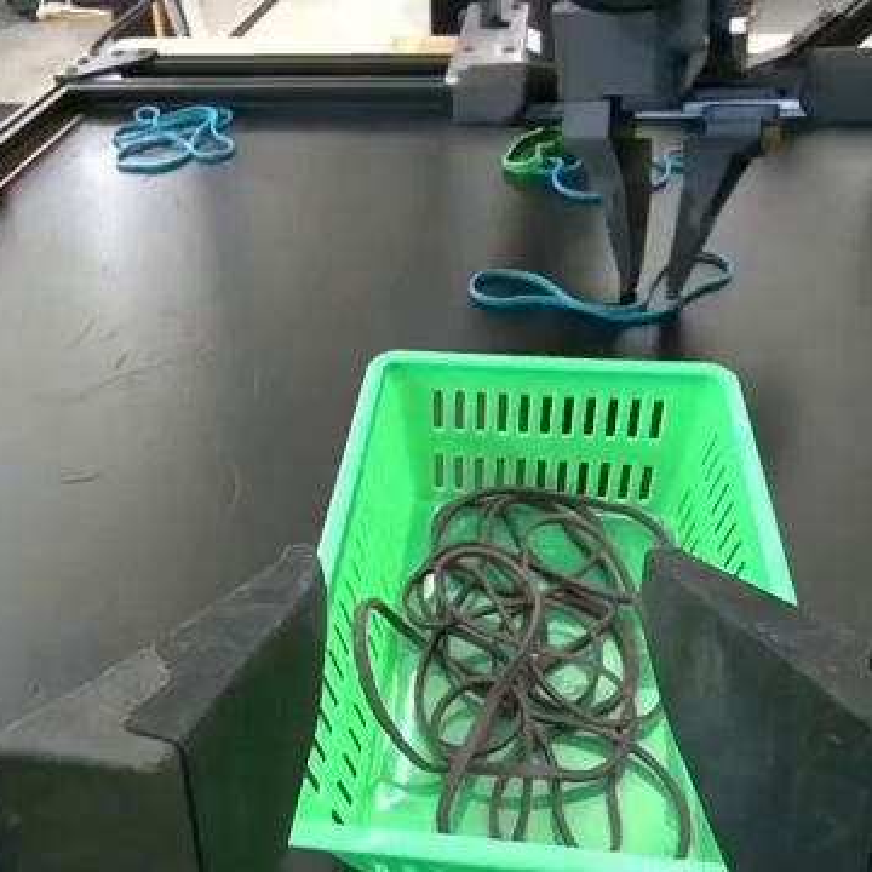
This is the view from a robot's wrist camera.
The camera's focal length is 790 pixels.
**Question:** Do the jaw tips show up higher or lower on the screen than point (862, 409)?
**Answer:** In the picture, the jaw tips appear lower than point (862, 409).

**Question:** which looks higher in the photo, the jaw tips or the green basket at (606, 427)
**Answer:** The green basket at (606, 427) is higher in the photo.

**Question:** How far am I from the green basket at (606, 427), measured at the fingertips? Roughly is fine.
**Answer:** Measured at the fingertips, my distance to the green basket at (606, 427) is 16 cm.

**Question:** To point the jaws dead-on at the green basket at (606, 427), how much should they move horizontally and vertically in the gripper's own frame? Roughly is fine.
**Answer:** To center the green basket at (606, 427) on the tool axis, the gripper moves 5 cm right and 3 cm down.

